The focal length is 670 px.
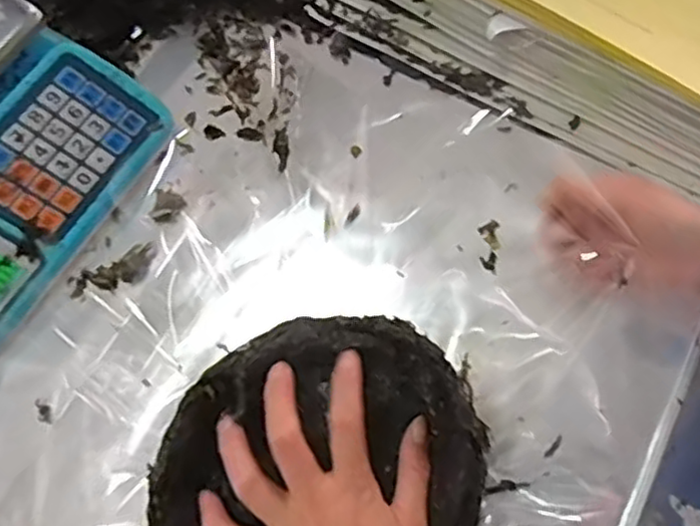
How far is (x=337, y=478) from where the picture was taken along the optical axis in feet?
1.305

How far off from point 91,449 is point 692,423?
1.270 feet

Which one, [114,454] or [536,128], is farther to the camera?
[536,128]

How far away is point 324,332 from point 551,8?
29.1cm

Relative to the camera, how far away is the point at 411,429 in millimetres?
424

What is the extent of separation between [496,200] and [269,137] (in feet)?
0.588

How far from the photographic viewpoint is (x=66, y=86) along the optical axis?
51.9cm

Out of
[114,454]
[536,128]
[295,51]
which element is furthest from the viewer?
[295,51]

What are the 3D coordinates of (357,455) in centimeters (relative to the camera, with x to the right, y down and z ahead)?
(0.8, 10.7, 40.3)

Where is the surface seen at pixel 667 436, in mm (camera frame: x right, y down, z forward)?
(219, 119, 450)

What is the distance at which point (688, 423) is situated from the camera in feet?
1.494

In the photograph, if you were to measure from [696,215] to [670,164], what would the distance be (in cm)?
4.4

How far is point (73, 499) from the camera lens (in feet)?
1.426

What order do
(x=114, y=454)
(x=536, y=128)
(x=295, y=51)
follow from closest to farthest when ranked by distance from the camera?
1. (x=114, y=454)
2. (x=536, y=128)
3. (x=295, y=51)

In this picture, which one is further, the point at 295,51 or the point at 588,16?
the point at 295,51

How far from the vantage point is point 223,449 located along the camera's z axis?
0.420 meters

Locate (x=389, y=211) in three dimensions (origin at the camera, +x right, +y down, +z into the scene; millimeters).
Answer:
(33, -41, 520)

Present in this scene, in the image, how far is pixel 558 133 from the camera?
1.675 ft

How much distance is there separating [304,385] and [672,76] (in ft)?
1.122

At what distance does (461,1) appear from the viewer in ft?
1.654

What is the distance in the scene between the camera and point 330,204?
0.522m

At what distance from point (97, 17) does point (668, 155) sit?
0.499 meters

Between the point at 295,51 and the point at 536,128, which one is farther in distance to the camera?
the point at 295,51
